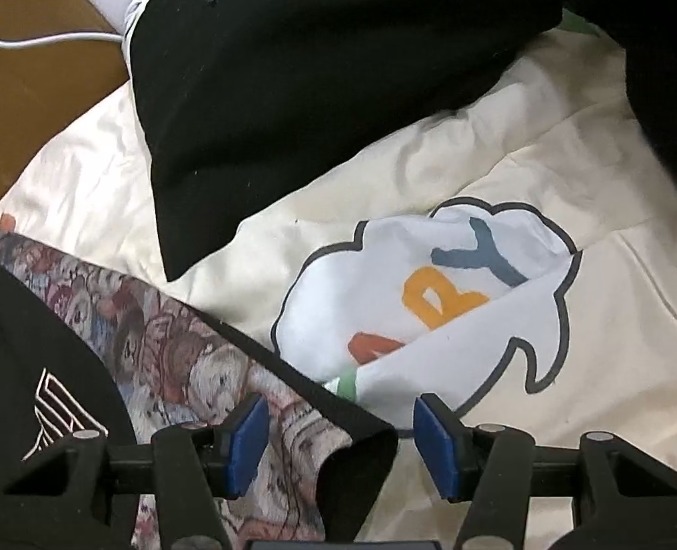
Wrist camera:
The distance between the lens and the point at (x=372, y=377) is 0.19 metres.
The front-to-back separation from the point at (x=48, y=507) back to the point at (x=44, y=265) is 0.26 metres.
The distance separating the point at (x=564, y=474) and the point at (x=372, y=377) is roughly 0.11 metres.
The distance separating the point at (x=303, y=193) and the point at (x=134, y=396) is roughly 0.14 metres.
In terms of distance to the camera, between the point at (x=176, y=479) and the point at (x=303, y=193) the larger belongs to the point at (x=303, y=193).
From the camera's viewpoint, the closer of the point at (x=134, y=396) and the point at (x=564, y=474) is the point at (x=564, y=474).
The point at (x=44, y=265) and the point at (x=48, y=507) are 0.31 metres apart.
